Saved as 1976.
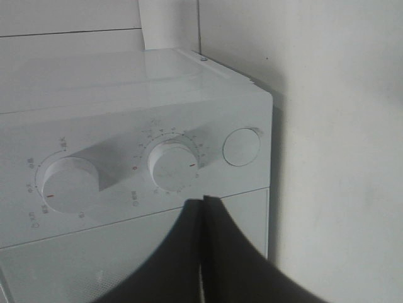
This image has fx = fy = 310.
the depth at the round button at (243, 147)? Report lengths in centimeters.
About 27.1 cm.
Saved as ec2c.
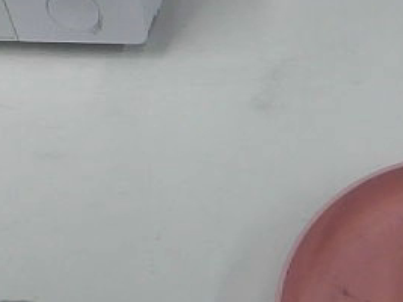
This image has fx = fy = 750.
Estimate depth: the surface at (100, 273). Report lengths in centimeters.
About 43.2 cm.
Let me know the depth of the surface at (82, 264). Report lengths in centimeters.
About 43.7 cm.
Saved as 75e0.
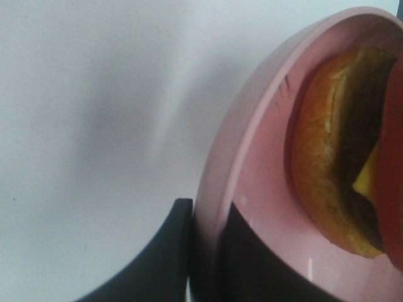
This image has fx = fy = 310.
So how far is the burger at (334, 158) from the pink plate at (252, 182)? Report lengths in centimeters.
About 3.3 cm.
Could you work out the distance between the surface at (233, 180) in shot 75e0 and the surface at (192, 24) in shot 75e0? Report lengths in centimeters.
About 17.6 cm.
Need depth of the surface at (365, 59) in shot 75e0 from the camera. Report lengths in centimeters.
About 13.3 cm.
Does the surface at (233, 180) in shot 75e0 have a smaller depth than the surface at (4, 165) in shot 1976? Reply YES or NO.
YES.
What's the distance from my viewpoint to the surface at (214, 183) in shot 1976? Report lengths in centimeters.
About 27.6 cm.
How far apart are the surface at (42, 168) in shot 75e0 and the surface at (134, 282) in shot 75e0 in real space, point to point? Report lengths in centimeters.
About 14.3 cm.
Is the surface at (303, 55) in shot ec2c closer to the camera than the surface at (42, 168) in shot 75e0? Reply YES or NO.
NO.
